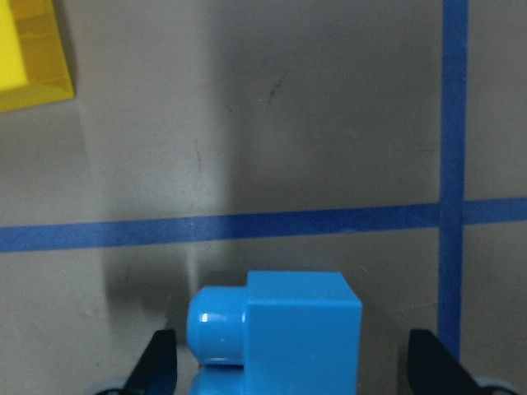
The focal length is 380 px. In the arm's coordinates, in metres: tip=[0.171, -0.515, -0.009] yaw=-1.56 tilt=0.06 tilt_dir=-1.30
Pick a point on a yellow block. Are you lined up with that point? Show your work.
Yellow block: at (34, 67)
Where the gripper would land: (295, 335)
Offset right in the picture ≈ -0.082 m
Offset up in the picture ≈ 0.104 m
Picture right, in the arm's axes = (cos(yaw), sin(yaw)) = (cos(-1.56), sin(-1.56)) = (0.011, -1.000)
Picture up, in the arm's axes = (-sin(yaw), cos(yaw)) = (1.000, 0.011)
Move = offset right * picture right + offset up * picture up = -0.082 * (0.011, -1.000) + 0.104 * (1.000, 0.011) = (0.103, 0.083) m
Goal = tip + move = (0.171, -0.515) + (0.103, 0.083) = (0.274, -0.432) m
Length of the move = sqrt(0.103^2 + 0.083^2) = 0.132 m
Lined up (within 0.02 m)? 0.132 >= 0.02, so no
